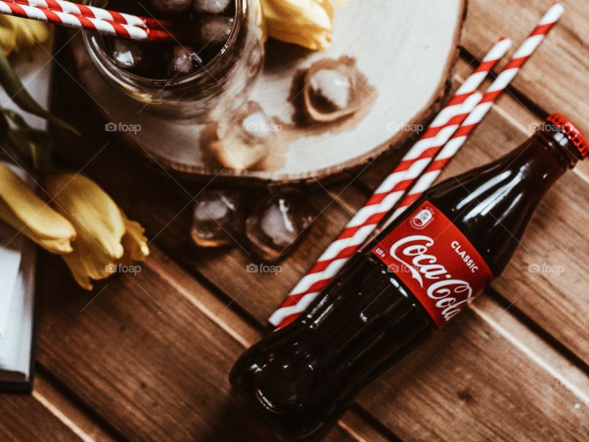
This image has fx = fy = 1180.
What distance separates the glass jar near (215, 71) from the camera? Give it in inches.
The depth is 23.3 in.
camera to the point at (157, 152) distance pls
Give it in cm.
It's 66.9 cm away.
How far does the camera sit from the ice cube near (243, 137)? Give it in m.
About 0.667 m.
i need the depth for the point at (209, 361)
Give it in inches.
Maybe 26.8 in.
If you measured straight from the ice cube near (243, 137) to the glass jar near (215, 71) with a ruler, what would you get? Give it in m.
It comes to 0.085 m.
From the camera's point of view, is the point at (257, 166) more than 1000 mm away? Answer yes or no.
no
